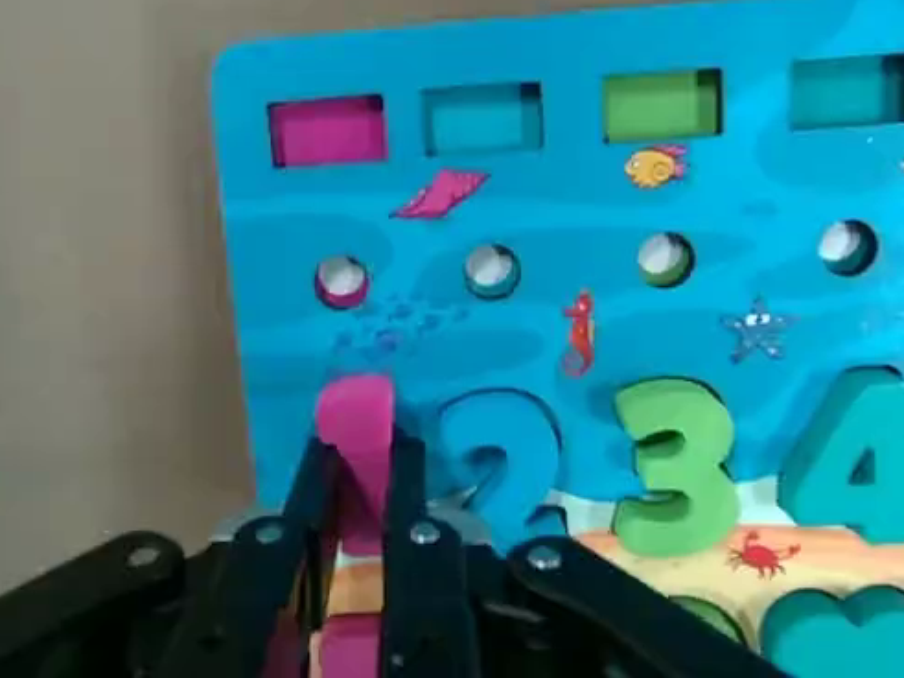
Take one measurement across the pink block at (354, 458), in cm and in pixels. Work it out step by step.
True size: about 3.9 cm
Endpoints: (354, 376), (354, 553)
Apparent size = 553 - 376 = 177 px
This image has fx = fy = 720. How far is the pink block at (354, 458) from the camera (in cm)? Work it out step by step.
Depth = focal length * true size / apparent size = 720 * 3.9 / 177 = 15.9 cm
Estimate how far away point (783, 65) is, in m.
0.157
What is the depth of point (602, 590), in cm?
9.4
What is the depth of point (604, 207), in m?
0.163
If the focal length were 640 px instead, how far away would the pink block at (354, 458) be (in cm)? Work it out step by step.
Depth = focal length * true size / apparent size = 640 * 3.9 / 177 = 14.1 cm
